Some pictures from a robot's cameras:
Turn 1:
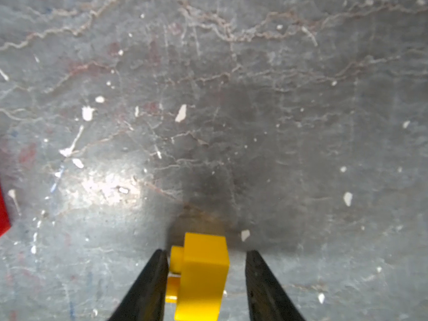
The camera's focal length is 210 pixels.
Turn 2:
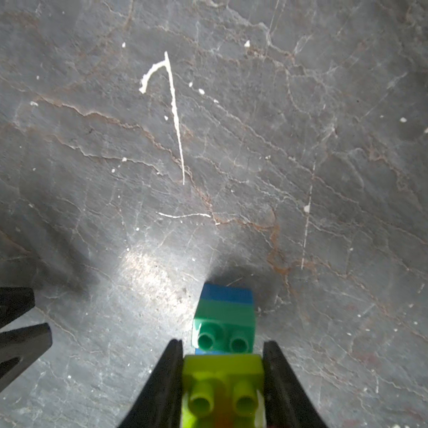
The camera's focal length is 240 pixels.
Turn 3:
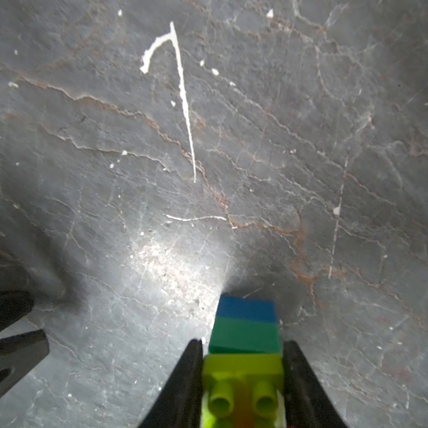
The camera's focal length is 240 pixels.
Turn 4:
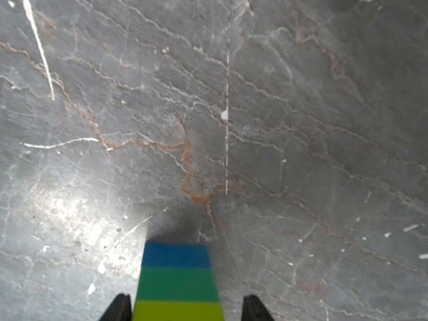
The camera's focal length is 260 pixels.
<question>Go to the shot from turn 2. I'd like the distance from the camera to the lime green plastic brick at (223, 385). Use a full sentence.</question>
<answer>In camera coordinates, the lime green plastic brick at (223, 385) has a depth of 0.08 meters.</answer>
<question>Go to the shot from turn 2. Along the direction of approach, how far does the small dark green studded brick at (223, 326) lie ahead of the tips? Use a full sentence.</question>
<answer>The forward distance from the fingertips along the gripper's pointing direction to the small dark green studded brick at (223, 326) is 0.02 meters.</answer>
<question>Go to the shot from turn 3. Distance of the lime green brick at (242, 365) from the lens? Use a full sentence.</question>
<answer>In camera coordinates, the lime green brick at (242, 365) has a depth of 0.08 meters.</answer>
